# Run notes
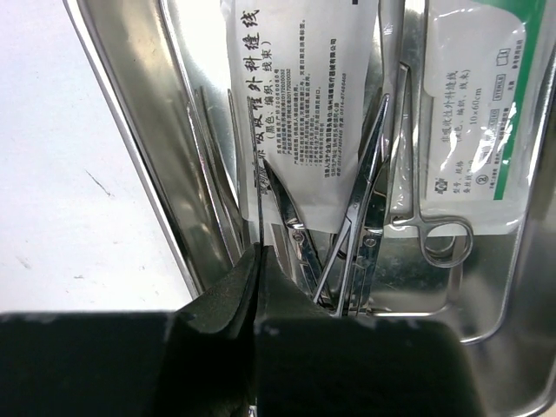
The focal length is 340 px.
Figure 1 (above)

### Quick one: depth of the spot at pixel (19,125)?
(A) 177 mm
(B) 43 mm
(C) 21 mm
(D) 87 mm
A

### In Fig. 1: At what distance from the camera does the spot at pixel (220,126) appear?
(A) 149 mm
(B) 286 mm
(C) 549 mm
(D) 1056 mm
A

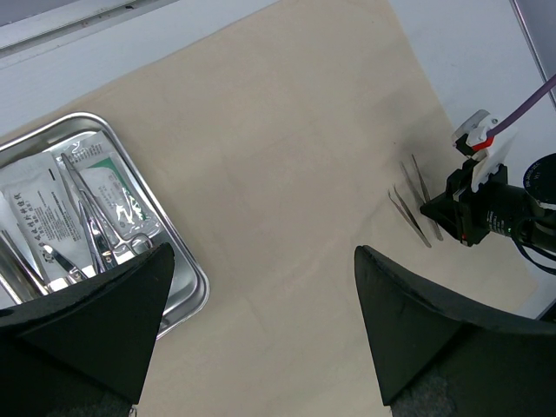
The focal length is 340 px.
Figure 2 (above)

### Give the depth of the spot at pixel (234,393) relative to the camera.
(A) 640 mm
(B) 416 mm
B

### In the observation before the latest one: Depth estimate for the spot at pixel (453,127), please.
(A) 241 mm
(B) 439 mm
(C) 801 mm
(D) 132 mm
D

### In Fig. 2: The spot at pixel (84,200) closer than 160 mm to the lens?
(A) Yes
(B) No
B

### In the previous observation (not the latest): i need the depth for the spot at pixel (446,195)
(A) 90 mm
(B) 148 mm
B

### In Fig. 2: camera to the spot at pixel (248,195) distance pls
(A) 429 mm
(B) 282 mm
A

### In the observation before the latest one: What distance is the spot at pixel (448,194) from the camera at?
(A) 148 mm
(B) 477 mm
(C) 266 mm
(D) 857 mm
A

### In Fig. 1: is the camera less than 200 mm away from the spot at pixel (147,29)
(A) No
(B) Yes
B

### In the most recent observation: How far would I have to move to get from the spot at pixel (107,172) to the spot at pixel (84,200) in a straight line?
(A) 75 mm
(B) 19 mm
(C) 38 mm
C

